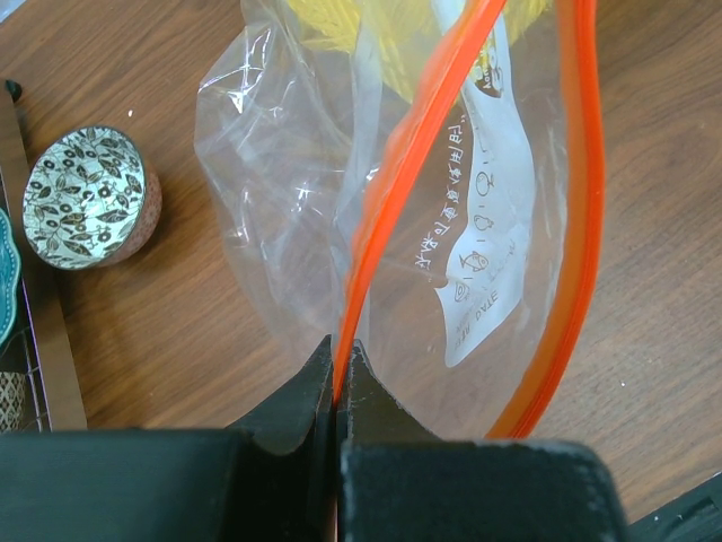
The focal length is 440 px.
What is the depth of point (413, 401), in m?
0.311
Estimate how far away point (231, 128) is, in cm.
37.9
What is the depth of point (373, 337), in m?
0.325
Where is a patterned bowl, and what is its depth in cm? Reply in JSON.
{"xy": [94, 200], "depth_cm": 38.5}
